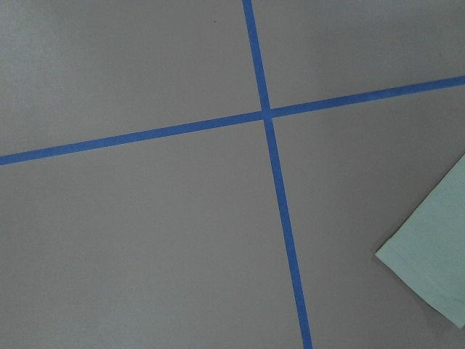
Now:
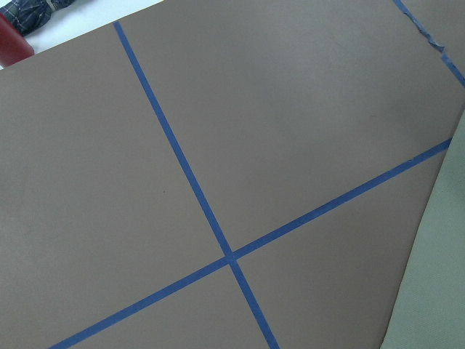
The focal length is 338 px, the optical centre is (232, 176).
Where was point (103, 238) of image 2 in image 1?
[138, 53]
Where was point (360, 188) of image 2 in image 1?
[430, 84]
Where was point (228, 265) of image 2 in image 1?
[262, 121]
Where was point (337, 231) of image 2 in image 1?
[387, 121]
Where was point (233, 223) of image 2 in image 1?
[281, 79]
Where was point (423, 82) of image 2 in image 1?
out of view
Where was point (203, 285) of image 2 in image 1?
[231, 132]
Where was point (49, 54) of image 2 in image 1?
out of view
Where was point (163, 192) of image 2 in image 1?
[215, 21]
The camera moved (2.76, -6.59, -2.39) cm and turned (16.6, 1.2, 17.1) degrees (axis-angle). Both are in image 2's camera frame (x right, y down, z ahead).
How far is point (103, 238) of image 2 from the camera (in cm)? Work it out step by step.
In image 1: (138, 53)
Lens distortion: small
Corrected for the turn = (138, 53) rotated by (-16.6, -1.2, -17.1) degrees = (118, 186)
Parallax in y = 186 - 238 = -52 px
Pixels from centre = 186 - 176 = 10 px
Depth = (focal length × move down - pixels from centre × move ahead) / parallax = (338 × (-6.59) - 10 × (-2.39)) / (-52) = (-2227.42 - (-23.9)) / (-52) = -2203.52 / (-52) = 42.4 cm
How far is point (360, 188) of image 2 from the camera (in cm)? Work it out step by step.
In image 1: (430, 84)
Lens distortion: small
Corrected for the turn = (430, 84) rotated by (-16.6, -1.2, -17.1) degrees = (391, 134)
Parallax in y = 134 - 188 = -54 px
Pixels from centre = 134 - 176 = -42 px
Depth = (focal length × move down - pixels from centre × move ahead) / parallax = (338 × (-6.59) - (-42) × (-2.39)) / (-54) = (-2227.42 - 100.38) / (-54) = -2327.8 / (-54) = 43.1 cm
